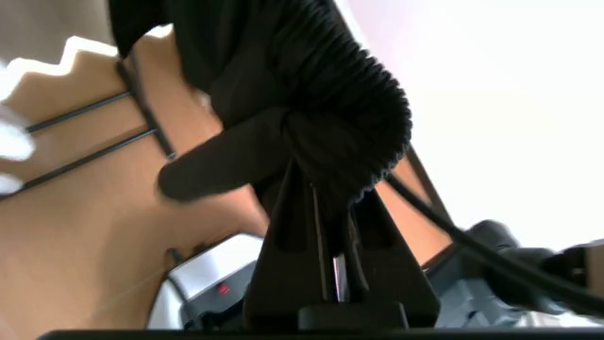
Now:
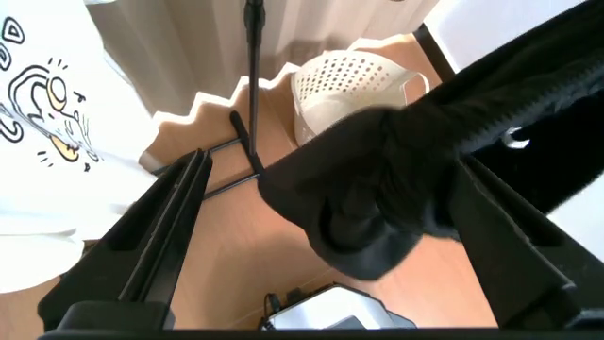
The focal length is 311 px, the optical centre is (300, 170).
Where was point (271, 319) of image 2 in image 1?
[173, 272]
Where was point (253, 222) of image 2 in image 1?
[152, 181]
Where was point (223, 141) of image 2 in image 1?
[108, 95]
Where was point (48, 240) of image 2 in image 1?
out of view
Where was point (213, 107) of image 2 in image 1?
[93, 56]
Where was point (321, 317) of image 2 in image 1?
[225, 264]
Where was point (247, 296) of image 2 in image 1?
[151, 256]
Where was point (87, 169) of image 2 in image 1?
out of view
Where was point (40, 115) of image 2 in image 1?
out of view
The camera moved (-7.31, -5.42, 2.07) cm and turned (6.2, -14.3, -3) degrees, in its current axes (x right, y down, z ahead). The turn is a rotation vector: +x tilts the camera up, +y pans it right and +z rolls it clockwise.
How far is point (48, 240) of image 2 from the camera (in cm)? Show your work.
In image 1: out of view, so can't triangulate
Depth ≈ 39.6 cm
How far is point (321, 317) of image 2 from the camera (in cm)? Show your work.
In image 1: (225, 264)
Lens distortion: small
Corrected for the turn = (225, 264) rotated by (-6.2, 14.3, 3) degrees = (297, 297)
Parallax in x = 297 - 321 = -24 px
Pixels from centre = 297 - 300 = -3 px
Depth = (focal length × move right - pixels from centre × move ahead) / parallax = (311 × (-7.31) - (-3) × 2.07) / (-24) = (-2273.41 - (-6.21)) / (-24) = -2267.2 / (-24) = 94.5 cm
